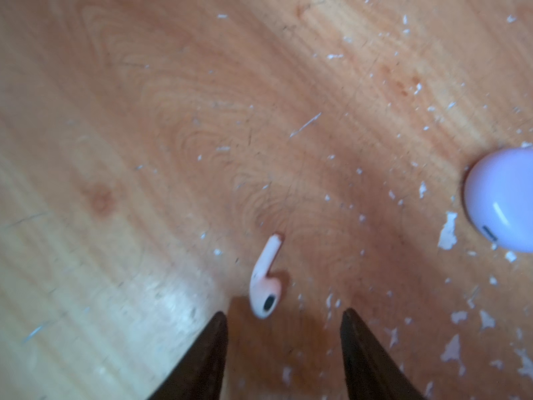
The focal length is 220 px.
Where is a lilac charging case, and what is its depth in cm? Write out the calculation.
Pixel: (520, 190)
Edges: (521, 148), (521, 251)
Apparent size = 251 - 148 = 103 px
Physical size: about 4.7 cm
Depth = focal length * physical size / apparent size = 220 * 4.7 / 103 = 10.0 cm
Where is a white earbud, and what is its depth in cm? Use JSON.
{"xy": [265, 288], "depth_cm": 10.5}
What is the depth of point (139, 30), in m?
0.12
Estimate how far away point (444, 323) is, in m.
0.11
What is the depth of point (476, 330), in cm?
11.4
